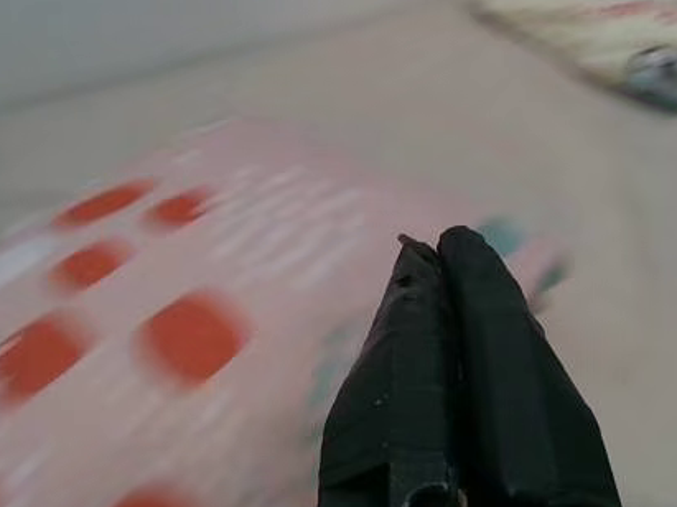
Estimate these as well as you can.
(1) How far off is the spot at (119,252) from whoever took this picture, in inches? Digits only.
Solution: 18.0
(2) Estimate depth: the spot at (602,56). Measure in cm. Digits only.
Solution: 80.5
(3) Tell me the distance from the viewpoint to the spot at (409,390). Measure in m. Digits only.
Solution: 0.071
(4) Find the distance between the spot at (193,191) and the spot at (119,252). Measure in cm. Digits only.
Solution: 7.7
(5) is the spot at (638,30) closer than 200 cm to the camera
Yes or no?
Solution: yes
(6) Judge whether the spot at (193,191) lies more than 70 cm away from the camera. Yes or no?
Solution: no
